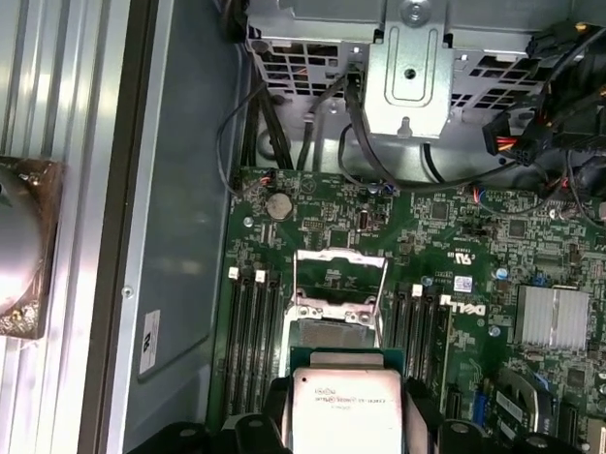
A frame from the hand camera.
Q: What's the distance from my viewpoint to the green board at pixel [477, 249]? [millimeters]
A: 290
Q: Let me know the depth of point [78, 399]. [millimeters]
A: 332
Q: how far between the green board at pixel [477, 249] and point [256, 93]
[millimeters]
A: 212
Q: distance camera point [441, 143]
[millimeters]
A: 310
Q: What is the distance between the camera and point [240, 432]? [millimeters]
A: 102
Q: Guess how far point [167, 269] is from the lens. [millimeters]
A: 206
